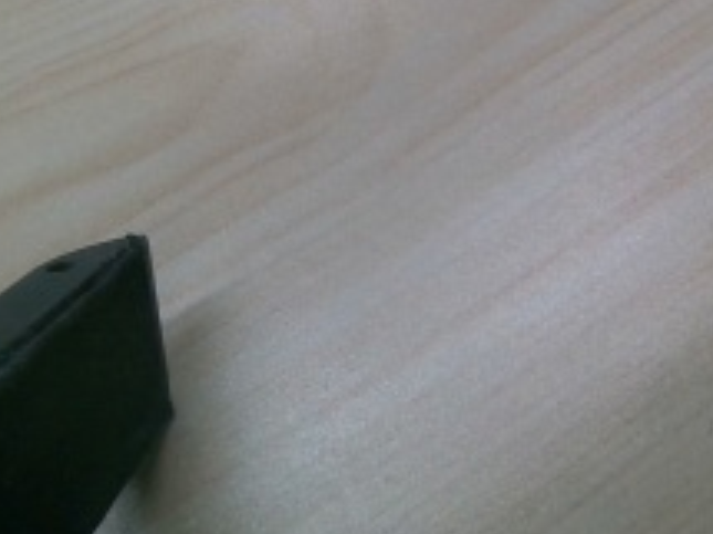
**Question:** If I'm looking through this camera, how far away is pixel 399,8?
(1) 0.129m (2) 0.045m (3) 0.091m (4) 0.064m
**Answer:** 1

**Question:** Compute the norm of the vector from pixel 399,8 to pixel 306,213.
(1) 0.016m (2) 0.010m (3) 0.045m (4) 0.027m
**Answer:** 3

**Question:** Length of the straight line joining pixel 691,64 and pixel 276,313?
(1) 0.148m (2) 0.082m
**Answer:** 2

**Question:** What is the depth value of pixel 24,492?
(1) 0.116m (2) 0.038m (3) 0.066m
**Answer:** 3

